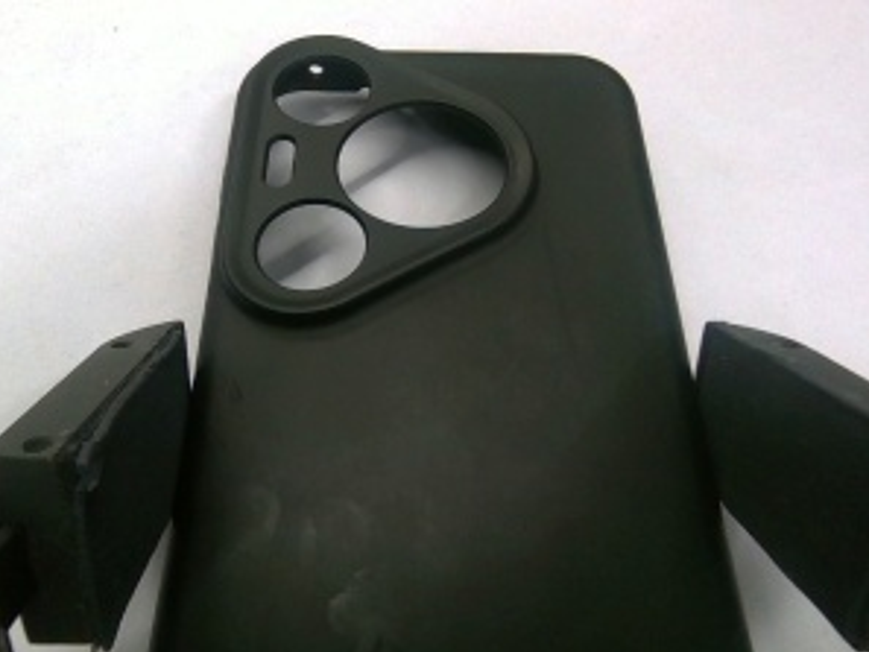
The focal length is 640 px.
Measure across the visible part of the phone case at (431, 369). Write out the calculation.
Physical span ≈ 6.8 cm
Edges: (196, 368), (687, 371)
Apparent span = √((687 − 196)² + (371 − 368)²) = 491 px
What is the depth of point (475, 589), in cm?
7.5
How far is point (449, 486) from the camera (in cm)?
8.0
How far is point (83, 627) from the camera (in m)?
0.065
